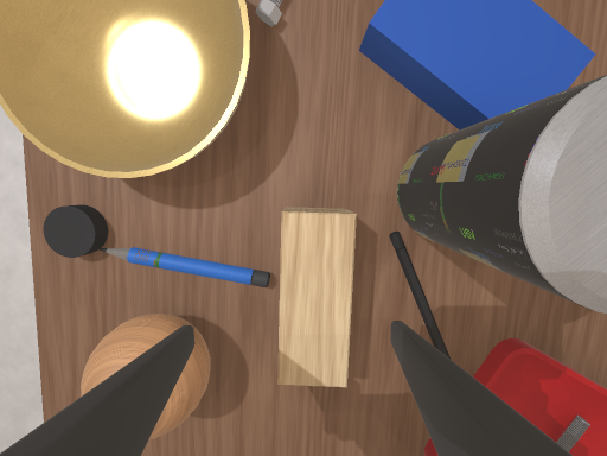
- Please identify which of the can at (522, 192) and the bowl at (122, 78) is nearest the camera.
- the can
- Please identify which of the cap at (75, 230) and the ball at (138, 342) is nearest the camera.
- the ball
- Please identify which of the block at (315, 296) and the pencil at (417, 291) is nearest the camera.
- the block
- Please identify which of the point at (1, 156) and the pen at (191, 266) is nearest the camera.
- the pen at (191, 266)
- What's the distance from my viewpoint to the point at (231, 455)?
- around 22.4 centimeters
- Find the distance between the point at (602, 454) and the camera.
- around 21.6 centimeters
